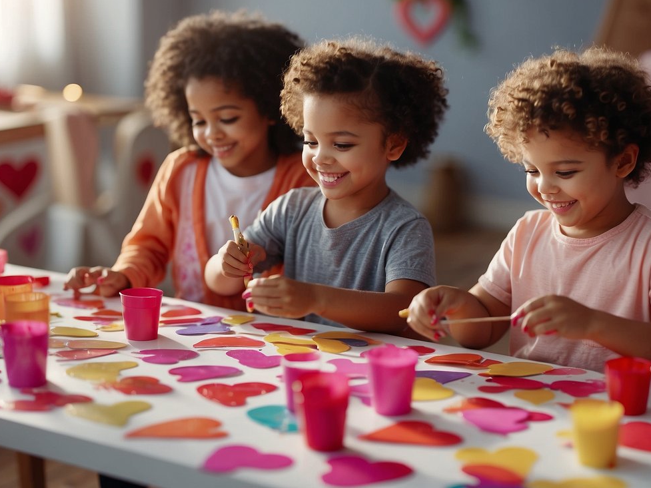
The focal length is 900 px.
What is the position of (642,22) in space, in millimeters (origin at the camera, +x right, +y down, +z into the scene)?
(1454, -1014, 4181)

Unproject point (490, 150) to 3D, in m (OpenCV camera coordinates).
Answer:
(0.87, -0.49, 4.77)

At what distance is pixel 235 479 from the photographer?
0.91 meters

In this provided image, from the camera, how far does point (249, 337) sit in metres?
1.38

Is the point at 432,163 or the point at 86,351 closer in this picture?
the point at 86,351

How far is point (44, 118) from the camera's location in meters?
3.30

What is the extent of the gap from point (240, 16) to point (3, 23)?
2901mm

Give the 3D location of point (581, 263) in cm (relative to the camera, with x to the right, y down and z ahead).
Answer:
(41, 3, 147)

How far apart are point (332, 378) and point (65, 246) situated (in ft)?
7.73

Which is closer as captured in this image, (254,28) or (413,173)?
(254,28)

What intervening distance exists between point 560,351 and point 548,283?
11cm

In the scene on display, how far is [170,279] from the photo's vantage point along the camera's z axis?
3.43 metres

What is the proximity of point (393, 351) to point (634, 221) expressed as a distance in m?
0.53

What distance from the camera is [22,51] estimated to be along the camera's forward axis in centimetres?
462

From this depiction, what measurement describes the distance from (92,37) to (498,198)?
2.39m

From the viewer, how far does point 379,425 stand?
1055 mm

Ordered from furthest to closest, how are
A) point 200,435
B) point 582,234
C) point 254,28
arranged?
1. point 254,28
2. point 582,234
3. point 200,435

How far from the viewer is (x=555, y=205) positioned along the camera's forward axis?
1402 millimetres

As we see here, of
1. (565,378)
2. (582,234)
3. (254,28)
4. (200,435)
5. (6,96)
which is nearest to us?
(200,435)

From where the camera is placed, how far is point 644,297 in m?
1.41

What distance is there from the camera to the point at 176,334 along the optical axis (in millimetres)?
1391

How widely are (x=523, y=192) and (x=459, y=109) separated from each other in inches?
22.3

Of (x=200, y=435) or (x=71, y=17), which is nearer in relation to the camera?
(x=200, y=435)
